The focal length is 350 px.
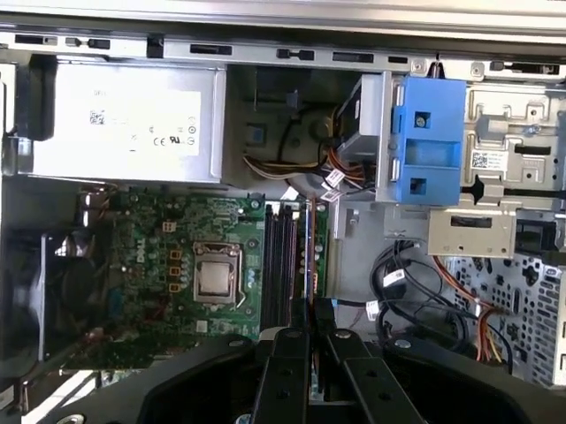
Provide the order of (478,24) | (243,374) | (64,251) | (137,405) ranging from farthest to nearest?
(64,251)
(478,24)
(243,374)
(137,405)

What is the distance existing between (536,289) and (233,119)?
0.275 meters

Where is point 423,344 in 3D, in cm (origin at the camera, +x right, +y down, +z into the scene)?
(4.4, 4.1, 11.1)

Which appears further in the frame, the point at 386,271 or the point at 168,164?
the point at 386,271

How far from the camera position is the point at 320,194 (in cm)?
39.1

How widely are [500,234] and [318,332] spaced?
0.586ft

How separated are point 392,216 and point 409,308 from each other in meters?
0.122

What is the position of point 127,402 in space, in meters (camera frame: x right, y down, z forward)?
(-0.035, 0.042, 0.079)

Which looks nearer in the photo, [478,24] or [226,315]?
[478,24]

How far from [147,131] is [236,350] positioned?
0.181 m

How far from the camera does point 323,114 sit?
0.388 metres

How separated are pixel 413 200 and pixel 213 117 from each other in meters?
0.144

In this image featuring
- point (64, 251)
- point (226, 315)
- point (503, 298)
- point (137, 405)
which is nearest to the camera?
point (137, 405)

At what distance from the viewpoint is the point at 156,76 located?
0.234 metres

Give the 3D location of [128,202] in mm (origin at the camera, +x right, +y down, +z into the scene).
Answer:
(-170, -15, 380)

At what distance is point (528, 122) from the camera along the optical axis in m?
0.236

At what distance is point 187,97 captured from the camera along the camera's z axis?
0.235 meters

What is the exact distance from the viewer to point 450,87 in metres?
0.225

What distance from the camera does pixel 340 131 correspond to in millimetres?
324

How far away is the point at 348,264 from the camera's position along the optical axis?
1.320 feet

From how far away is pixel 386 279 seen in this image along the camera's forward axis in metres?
0.369

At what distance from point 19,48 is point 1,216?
10.9cm

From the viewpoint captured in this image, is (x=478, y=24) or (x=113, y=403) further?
(x=478, y=24)
